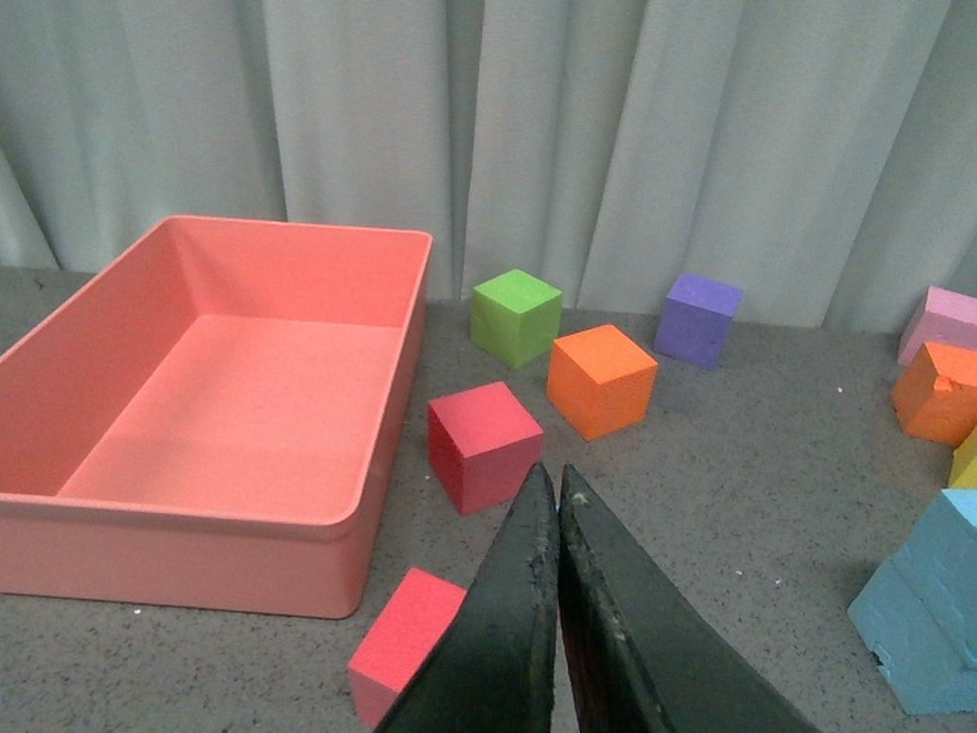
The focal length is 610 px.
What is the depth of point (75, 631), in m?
0.34
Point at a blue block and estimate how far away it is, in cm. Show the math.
Pixel: (699, 304)
Edge pixels: (682, 359), (710, 279)
Size in pixels = sqrt((710 - 682)**2 + (359 - 279)**2) = 85 px
Physical size ~ 8.1 cm
Depth = focal length * physical size / size in pixels = 610 * 8.1 / 85 = 58.1 cm
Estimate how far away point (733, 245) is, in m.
0.61
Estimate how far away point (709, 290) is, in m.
0.58
